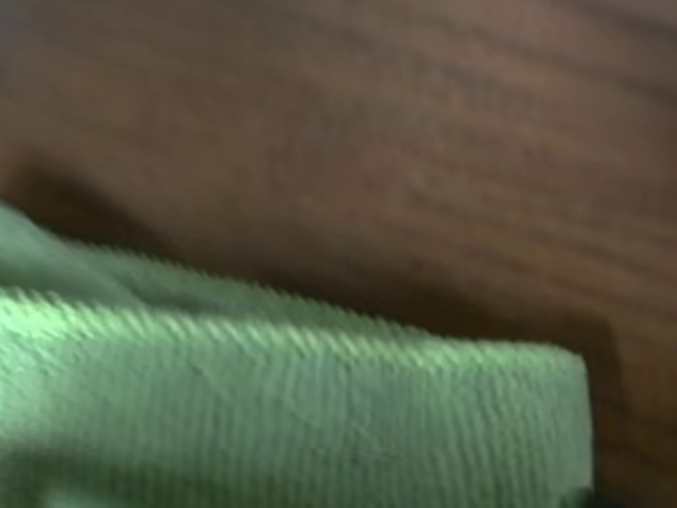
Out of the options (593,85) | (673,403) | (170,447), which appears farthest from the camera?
(593,85)

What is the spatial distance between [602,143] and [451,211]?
1.31 inches

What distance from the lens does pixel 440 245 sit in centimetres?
15.2

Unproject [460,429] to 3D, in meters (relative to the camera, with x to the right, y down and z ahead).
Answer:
(0.016, 0.024, 0.103)

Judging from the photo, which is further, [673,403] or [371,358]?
[673,403]

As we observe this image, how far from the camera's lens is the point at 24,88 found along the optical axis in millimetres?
174

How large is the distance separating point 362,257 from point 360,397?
54mm

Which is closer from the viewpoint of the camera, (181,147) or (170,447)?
(170,447)

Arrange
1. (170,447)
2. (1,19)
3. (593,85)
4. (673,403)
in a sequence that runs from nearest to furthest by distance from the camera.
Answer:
(170,447) < (673,403) < (593,85) < (1,19)

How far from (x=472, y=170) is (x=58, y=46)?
0.104 m

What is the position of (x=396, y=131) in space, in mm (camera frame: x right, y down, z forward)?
(12, -26, 161)

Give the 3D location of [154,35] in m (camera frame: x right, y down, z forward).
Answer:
(-0.045, -0.053, 0.175)

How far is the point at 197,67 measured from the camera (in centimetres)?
17.1

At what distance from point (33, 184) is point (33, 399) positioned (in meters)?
0.077

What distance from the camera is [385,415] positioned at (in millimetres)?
102

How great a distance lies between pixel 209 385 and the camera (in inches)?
3.96

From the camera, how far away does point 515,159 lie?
157mm

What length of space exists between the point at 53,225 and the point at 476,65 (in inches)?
3.90

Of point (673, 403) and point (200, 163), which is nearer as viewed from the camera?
point (673, 403)

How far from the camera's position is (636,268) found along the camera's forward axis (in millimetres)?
147

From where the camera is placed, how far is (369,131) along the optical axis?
16.2 centimetres

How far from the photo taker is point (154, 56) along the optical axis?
0.174m

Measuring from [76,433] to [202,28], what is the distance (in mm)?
108
